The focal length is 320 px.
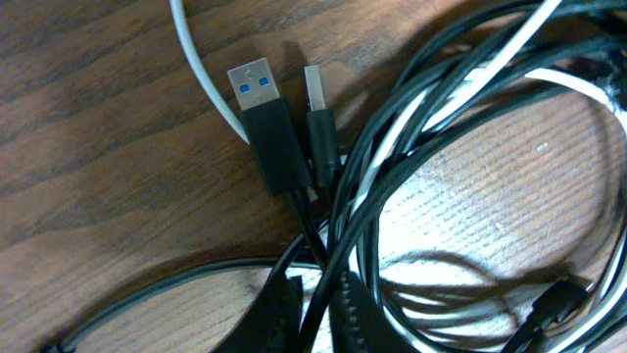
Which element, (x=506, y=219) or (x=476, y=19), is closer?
(x=476, y=19)

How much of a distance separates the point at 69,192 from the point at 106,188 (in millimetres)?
11

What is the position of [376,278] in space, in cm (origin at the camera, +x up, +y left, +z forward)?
(-3.6, -2.1, 11.1)

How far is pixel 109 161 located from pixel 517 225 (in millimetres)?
148

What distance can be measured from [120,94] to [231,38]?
38 millimetres

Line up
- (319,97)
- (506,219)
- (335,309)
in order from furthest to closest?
(506,219) → (319,97) → (335,309)

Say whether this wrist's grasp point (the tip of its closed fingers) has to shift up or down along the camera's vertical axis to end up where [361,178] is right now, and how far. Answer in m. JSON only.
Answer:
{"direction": "up", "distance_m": 0.033}

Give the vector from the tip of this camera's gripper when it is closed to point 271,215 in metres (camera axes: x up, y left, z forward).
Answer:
(0.020, 0.014, 0.015)

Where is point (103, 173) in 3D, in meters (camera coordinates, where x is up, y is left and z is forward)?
(0.001, 0.067, 0.100)

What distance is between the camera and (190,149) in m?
0.102

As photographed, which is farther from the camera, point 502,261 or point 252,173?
point 502,261

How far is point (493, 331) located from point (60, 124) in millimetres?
178

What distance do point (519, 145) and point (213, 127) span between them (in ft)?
0.354

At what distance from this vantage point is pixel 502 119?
112mm

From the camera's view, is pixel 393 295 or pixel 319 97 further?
pixel 393 295

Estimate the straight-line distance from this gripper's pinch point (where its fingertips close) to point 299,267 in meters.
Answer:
0.018

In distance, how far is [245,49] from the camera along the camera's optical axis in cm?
9.7

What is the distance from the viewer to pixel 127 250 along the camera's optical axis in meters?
0.107

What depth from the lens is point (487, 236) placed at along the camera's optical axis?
0.402 feet

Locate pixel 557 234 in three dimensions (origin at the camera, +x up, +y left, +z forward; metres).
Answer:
(-0.023, -0.097, 0.126)

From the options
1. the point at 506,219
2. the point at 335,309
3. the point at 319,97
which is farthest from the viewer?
the point at 506,219

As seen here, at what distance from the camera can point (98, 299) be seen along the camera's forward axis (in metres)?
0.110

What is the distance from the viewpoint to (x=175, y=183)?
10.4cm

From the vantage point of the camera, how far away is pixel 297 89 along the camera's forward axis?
0.332 feet

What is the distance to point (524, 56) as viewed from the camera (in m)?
0.102

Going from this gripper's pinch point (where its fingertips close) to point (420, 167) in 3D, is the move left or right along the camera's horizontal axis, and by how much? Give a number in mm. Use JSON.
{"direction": "right", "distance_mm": 38}

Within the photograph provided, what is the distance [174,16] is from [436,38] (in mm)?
80
